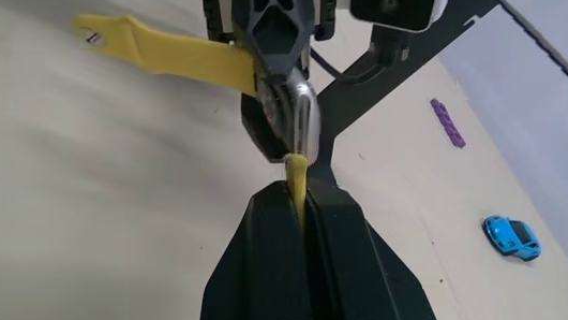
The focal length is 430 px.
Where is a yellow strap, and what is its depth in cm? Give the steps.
Pixel: (161, 54)
Edges: (160, 73), (171, 34)
Span in pixels = √((171 - 160)² + (73 - 34)²) = 41 px
Real span ≈ 1.6 cm
Depth = focal length × real span / span in pixels = 430 × 1.6 / 41 = 16.8 cm
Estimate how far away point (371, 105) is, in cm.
32.7
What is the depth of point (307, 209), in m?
0.082
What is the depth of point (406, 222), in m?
0.387
